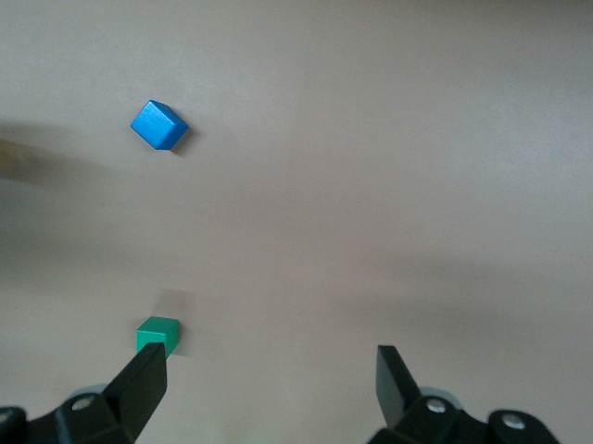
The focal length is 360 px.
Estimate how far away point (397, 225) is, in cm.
55.8
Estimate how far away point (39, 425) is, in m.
0.105
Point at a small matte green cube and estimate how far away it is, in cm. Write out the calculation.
Position in the image: (157, 328)
Opposite edges: (136, 333), (178, 338)
Size in the image = sqrt((178 - 136)**2 + (338 - 333)**2) = 42 px
Physical size ~ 6.9 cm
Depth = focal length * physical size / size in the image = 360 * 6.9 / 42 = 59.1 cm
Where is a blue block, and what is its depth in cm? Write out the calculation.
Position in the image: (157, 124)
Opposite edges: (145, 141), (172, 111)
Size in the image = sqrt((172 - 145)**2 + (141 - 111)**2) = 40 px
Physical size ~ 5.7 cm
Depth = focal length * physical size / size in the image = 360 * 5.7 / 40 = 51.3 cm
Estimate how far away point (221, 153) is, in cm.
55.0
